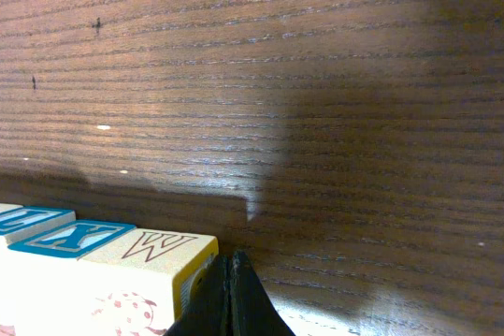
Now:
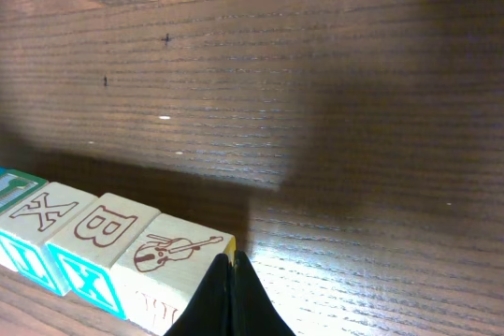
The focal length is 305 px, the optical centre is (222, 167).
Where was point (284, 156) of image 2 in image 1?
[252, 176]
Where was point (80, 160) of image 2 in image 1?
[17, 180]
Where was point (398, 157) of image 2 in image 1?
[406, 178]
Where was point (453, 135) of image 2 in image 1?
[489, 145]
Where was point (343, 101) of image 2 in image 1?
[327, 100]
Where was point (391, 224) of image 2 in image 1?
[397, 268]
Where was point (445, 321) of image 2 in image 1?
out of view
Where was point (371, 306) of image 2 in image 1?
out of view
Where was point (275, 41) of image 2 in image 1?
[233, 20]
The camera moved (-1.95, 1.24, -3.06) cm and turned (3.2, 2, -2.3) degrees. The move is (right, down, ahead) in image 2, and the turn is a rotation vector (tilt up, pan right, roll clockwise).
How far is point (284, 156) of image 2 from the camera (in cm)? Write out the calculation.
Match in image 1: (252, 176)
Lens distortion: small
With the camera's turn undone = (252, 176) rotated by (-3.2, -2, 2.3) degrees = (241, 194)
Disparity in x = 241 - 284 = -43 px
Pixels from centre = 241 - 222 = 19 px
Depth = (focal length × move right - pixels from centre × move ahead) / disparity = (305 × (-1.95) - 19 × (-3.06)) / (-43) = (-594.75 - (-58.14)) / (-43) = -536.61 / (-43) = 12.5 cm
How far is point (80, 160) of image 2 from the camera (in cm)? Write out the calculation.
Match in image 1: (17, 180)
Lens distortion: small
With the camera's turn undone = (17, 180) rotated by (-3.2, -2, 2.3) degrees = (0, 189)
Disparity in x = 0 - 80 = -80 px
Pixels from centre = 0 - 222 = -222 px
Depth = (focal length × move right - pixels from centre × move ahead) / disparity = (305 × (-1.95) - (-222) × (-3.06)) / (-80) = (-594.75 - 679.32) / (-80) = -1274.07 / (-80) = 15.9 cm
